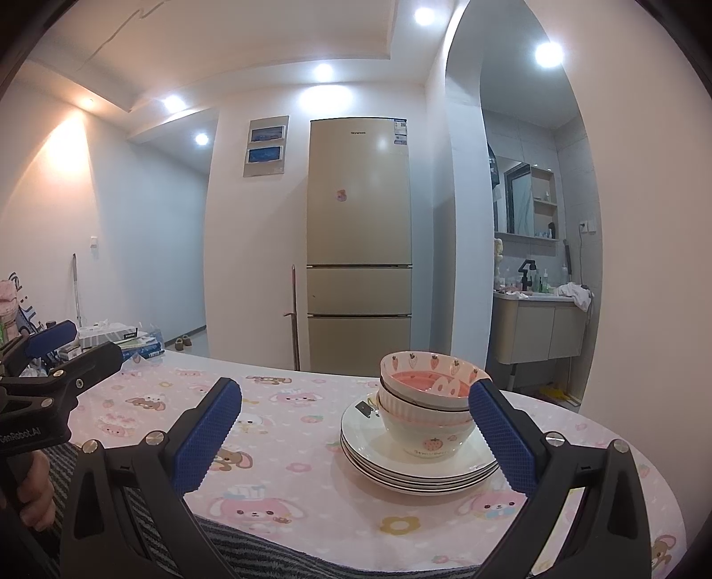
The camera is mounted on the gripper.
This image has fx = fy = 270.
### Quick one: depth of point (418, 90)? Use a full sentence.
From the viewpoint of this photo, point (418, 90) is 1.68 meters away.

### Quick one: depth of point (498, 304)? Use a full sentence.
From the viewpoint of this photo, point (498, 304) is 1.49 meters away.

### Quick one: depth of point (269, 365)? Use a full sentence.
From the viewpoint of this photo, point (269, 365) is 1.89 meters away.

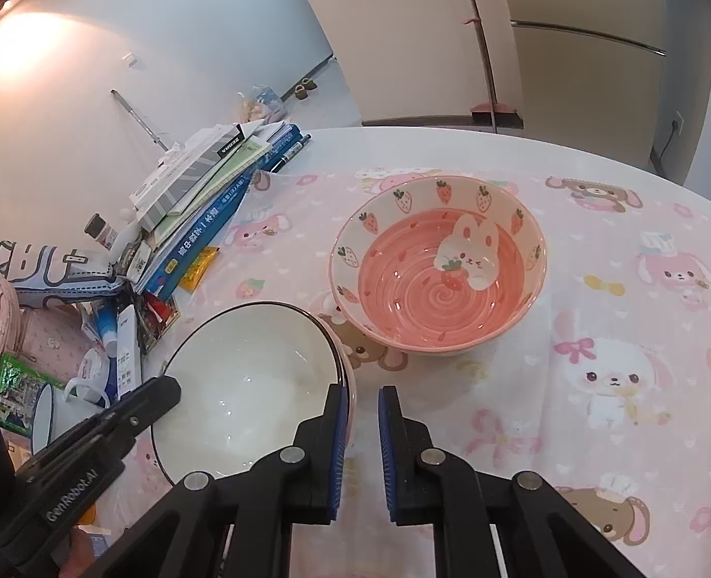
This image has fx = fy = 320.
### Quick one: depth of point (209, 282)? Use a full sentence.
From the viewpoint of this photo, point (209, 282) is 0.32 meters away.

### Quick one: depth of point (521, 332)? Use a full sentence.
From the viewpoint of this photo, point (521, 332) is 0.18 meters away.

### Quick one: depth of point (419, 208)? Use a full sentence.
From the viewpoint of this photo, point (419, 208) is 0.21 meters away.

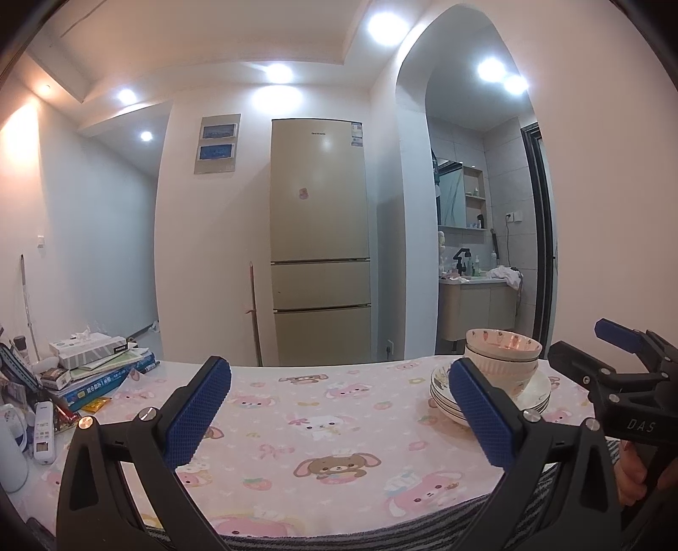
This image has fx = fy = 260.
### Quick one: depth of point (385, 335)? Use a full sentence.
From the viewpoint of this photo, point (385, 335) is 1.86 meters away.

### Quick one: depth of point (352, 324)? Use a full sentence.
From the viewpoint of this photo, point (352, 324) is 1.39 meters away.

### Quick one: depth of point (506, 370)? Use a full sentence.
From the viewpoint of this photo, point (506, 370) is 0.27 meters away.

